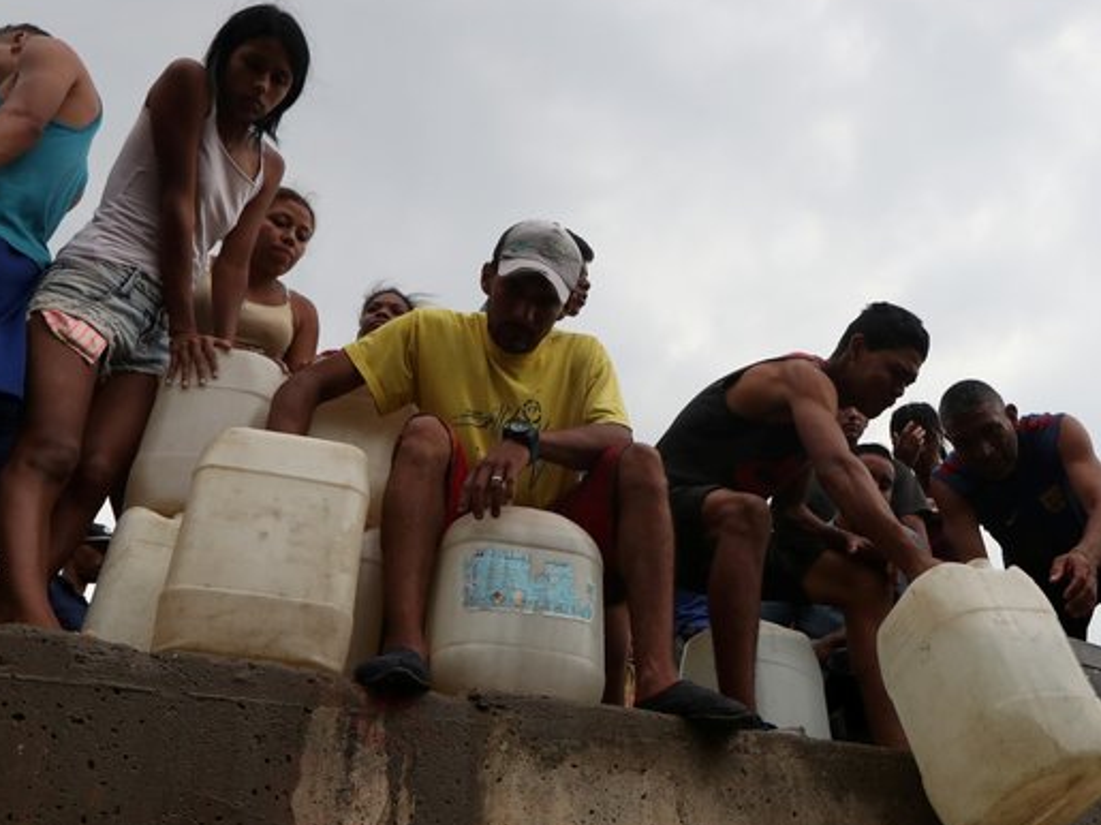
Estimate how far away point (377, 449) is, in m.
3.271
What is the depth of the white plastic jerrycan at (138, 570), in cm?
265.4
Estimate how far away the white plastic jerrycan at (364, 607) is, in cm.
271.7
